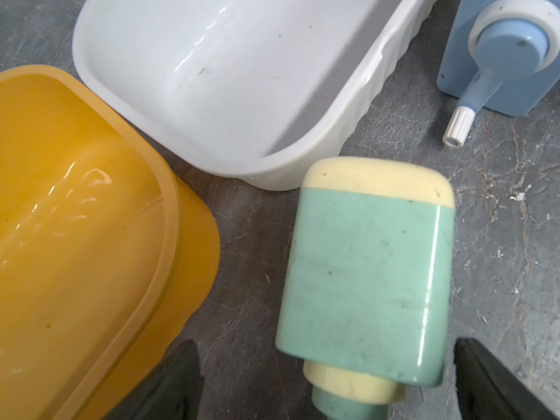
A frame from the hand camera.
Query: Question for the scene: gripper goes 20 millimeters ahead in its facing direction — is the green pencil sharpener near 367,273 still beyond it?
Result: nope
Query: What's the horizontal offset of the green pencil sharpener near 367,273 from the tool tip in this view (millimeters)?
Result: right: 14
Query: Say how far the tool tip is from the yellow storage box near 174,226. In millimeters, please. Just the number.
Result: 75
Query: Robot, how far up or down in your own frame do you need to shift to line up with the green pencil sharpener near 367,273 (millimeters)?
Result: up: 25
